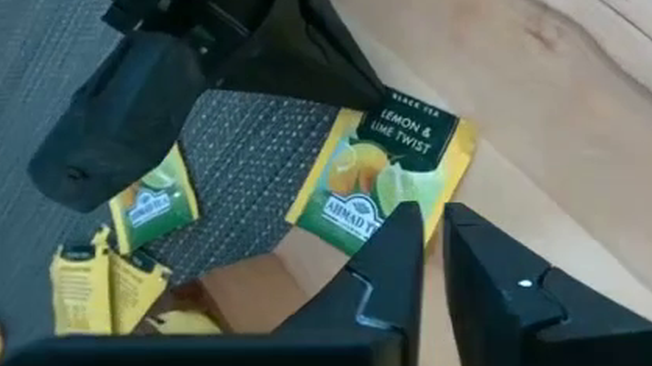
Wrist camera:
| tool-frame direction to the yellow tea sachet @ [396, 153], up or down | Down |
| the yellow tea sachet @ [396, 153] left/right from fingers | Left by 0.7 cm |
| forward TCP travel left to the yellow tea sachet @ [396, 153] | 11.6 cm |
